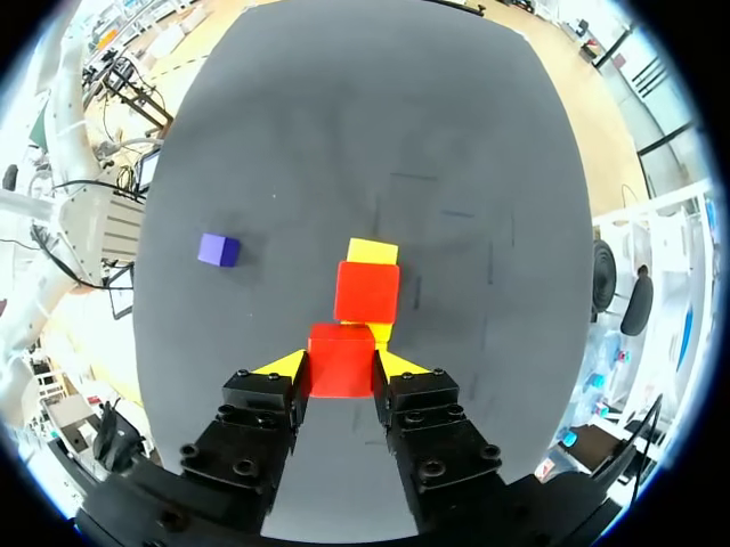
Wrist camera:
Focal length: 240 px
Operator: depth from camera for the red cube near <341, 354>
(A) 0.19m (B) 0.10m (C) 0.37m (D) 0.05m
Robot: (B)
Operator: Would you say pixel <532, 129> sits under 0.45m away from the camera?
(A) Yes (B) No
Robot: (A)
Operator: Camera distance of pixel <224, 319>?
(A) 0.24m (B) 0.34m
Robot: (A)
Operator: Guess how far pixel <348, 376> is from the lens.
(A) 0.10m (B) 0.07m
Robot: (A)
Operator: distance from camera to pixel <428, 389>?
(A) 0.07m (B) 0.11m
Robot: (A)
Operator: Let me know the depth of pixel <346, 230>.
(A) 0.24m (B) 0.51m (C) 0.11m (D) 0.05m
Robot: (A)
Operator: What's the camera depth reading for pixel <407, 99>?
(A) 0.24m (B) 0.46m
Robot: (A)
